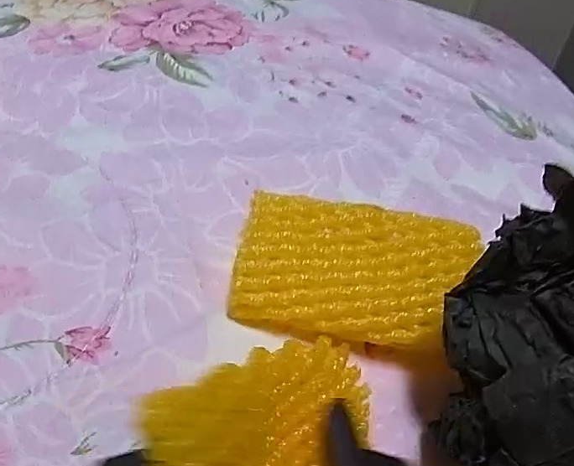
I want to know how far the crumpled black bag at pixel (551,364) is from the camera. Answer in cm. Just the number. 9.5
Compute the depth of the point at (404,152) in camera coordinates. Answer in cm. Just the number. 22.5
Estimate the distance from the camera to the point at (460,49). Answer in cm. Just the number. 35.2
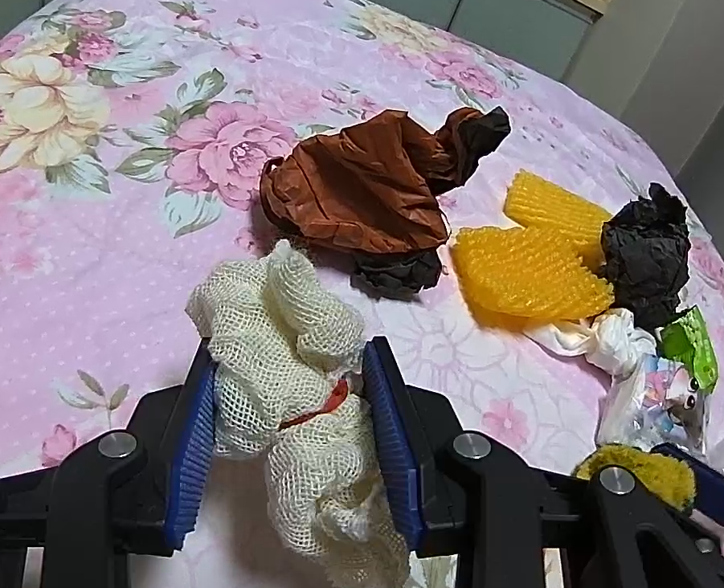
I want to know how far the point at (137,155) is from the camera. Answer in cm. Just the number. 21.4
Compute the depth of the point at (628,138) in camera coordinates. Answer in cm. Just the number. 52.8
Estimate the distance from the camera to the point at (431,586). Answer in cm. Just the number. 14.0
